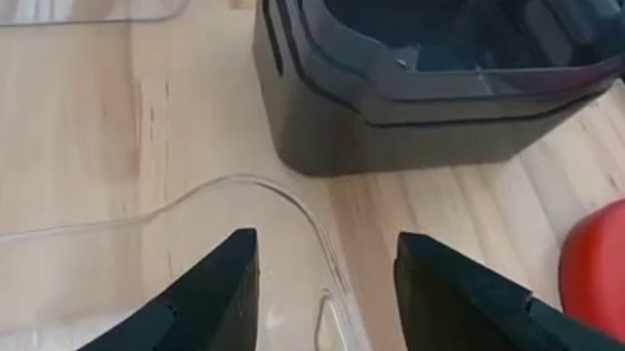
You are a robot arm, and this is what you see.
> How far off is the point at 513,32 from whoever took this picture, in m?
approximately 0.385 meters
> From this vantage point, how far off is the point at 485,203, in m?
approximately 0.351 meters
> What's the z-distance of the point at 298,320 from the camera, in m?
approximately 0.282 meters
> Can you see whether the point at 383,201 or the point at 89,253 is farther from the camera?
the point at 383,201
